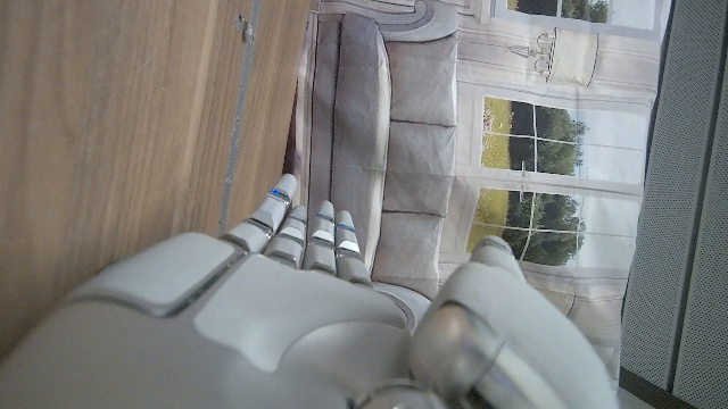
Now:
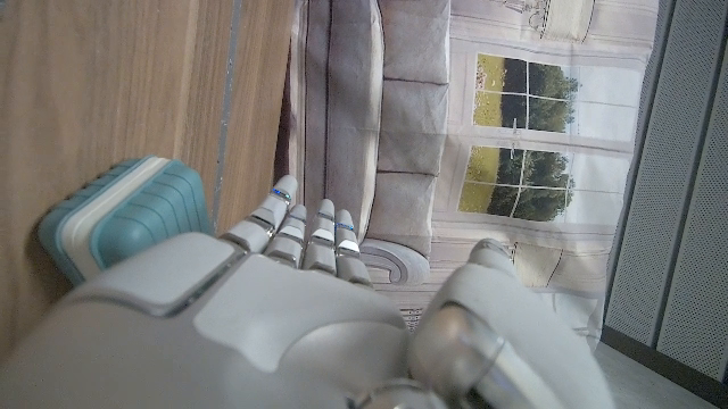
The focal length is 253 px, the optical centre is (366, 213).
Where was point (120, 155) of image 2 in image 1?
[106, 250]
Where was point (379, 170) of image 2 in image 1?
[384, 210]
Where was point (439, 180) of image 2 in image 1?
[446, 221]
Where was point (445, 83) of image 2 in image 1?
[452, 125]
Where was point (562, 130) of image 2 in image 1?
[571, 173]
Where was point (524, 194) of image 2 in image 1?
[535, 238]
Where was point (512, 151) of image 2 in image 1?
[521, 194]
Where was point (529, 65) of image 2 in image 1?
[536, 108]
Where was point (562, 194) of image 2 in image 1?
[573, 238]
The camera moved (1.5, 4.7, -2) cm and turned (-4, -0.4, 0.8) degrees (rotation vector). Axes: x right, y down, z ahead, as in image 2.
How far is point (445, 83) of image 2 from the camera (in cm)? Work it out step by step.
Same point in image 1: (452, 125)
Lens distortion: small, but non-square pixels can throw off triangulation
Estimated depth ≈ 55.8 cm
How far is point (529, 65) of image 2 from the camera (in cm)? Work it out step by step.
Same point in image 1: (536, 108)
Lens distortion: small, but non-square pixels can throw off triangulation
Estimated depth ≈ 58.3 cm
